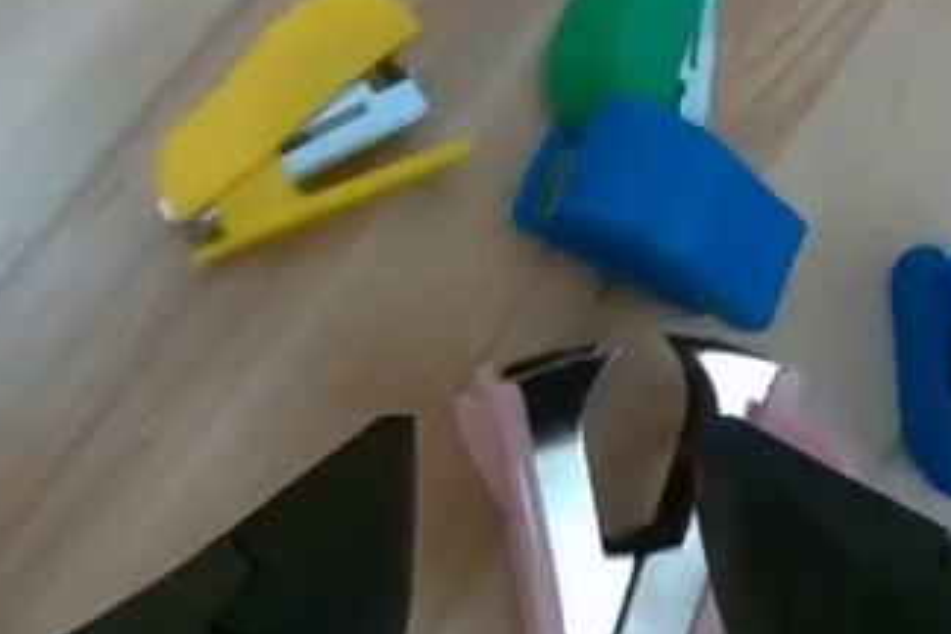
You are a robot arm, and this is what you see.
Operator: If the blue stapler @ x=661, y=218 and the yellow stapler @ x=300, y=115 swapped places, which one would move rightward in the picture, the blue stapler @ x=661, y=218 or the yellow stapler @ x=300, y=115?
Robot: the yellow stapler
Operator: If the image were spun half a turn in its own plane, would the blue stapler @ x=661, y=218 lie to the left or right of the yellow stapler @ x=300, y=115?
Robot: left
